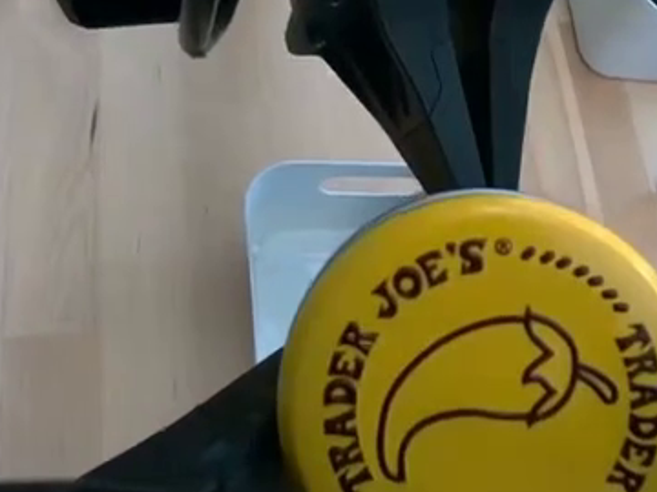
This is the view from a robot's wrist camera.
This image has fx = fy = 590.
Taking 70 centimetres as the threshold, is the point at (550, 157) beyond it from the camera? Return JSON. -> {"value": false}
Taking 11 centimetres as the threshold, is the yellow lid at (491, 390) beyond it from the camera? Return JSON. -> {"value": false}
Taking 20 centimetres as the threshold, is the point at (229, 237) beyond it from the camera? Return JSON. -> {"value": true}
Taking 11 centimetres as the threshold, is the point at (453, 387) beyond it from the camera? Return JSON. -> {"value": false}
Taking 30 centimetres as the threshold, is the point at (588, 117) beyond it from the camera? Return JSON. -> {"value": true}
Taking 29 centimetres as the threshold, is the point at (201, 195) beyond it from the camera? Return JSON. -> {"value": true}
